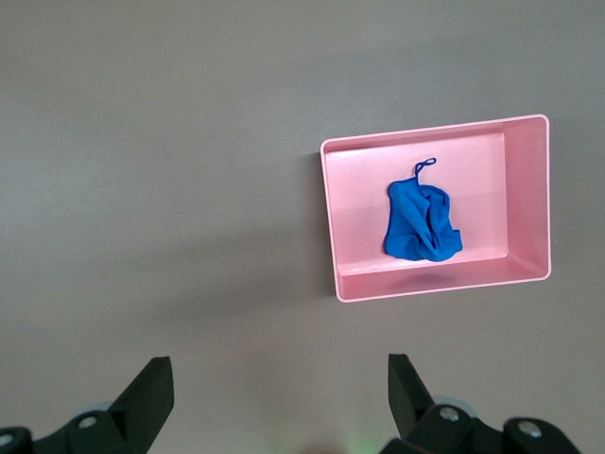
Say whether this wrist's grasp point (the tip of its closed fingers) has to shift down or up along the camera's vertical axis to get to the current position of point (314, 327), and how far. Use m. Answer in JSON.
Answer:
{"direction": "down", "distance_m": 0.120}

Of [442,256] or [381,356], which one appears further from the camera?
[381,356]

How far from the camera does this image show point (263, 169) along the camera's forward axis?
2.022 feet

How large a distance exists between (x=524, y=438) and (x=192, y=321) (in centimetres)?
63.7

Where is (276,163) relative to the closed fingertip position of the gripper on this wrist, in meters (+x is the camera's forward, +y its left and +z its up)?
(0.450, 0.036, 0.169)

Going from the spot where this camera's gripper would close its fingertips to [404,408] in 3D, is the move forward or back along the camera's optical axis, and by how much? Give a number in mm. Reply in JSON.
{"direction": "back", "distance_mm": 39}

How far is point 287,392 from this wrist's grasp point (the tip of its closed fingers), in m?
0.58

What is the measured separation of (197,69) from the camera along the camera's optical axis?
0.59 metres

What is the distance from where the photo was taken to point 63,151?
2.019 feet

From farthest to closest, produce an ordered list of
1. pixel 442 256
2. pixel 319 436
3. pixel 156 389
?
1. pixel 319 436
2. pixel 442 256
3. pixel 156 389

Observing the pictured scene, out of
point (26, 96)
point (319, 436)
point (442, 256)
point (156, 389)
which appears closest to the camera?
point (156, 389)

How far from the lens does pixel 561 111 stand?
0.59 meters

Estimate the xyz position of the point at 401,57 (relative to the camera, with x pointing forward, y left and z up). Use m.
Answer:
(0.584, -0.155, 0.275)

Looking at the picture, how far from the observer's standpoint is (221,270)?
0.65 m

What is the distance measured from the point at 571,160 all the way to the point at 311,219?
17.61 inches

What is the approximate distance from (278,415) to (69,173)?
57.6 cm

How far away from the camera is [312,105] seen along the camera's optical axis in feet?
1.96

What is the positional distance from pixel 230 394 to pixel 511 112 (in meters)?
0.70

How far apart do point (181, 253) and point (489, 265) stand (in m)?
0.53

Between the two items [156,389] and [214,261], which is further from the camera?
[214,261]

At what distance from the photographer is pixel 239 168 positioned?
0.62m

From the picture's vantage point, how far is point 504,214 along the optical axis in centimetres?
62.3

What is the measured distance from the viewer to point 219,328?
0.66 meters

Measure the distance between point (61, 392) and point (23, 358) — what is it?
0.10 meters

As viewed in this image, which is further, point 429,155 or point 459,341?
point 459,341

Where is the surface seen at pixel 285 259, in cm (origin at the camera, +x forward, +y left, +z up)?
(64.1, 3.4, -5.4)

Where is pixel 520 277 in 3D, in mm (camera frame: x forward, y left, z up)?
(557, -331, -75)
